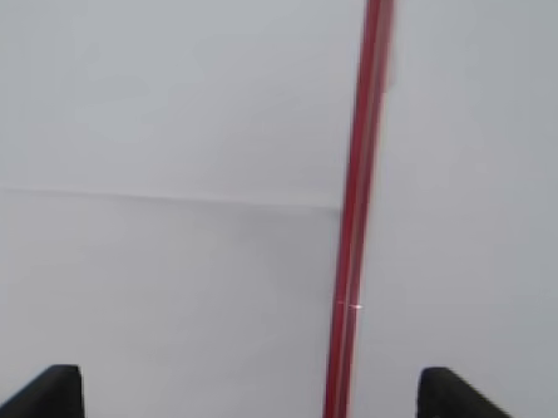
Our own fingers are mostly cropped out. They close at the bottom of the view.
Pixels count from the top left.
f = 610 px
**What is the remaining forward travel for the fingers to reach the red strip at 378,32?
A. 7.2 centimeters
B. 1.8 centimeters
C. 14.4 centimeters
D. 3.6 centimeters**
C. 14.4 centimeters

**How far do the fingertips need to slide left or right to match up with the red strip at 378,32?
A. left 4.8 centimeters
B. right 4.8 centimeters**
B. right 4.8 centimeters

